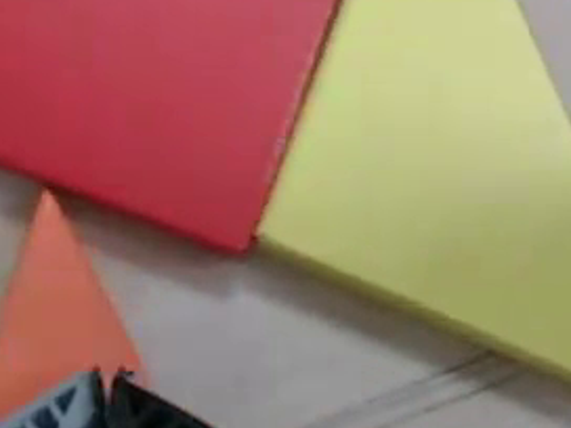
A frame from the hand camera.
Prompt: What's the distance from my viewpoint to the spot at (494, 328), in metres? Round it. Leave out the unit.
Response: 0.14

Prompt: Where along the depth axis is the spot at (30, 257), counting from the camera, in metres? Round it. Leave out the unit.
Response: 0.13

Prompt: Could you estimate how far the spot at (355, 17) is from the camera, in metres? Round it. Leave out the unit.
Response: 0.14

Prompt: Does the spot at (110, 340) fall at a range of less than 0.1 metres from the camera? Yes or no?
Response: no

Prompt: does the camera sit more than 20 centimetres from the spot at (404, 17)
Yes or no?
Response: no

